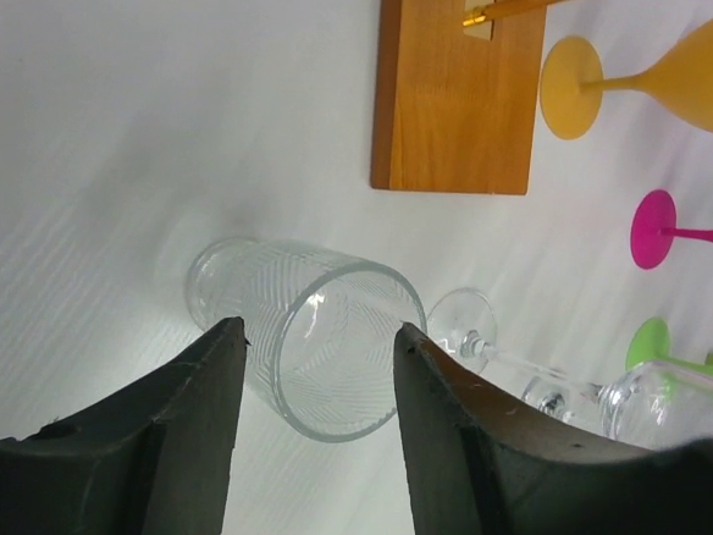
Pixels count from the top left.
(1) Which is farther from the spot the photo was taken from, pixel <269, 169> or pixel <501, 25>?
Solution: pixel <501, 25>
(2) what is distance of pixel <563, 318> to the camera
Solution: roughly 45.5 cm
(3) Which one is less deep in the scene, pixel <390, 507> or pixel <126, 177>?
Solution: pixel <126, 177>
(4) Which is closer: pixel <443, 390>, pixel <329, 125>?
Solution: pixel <443, 390>
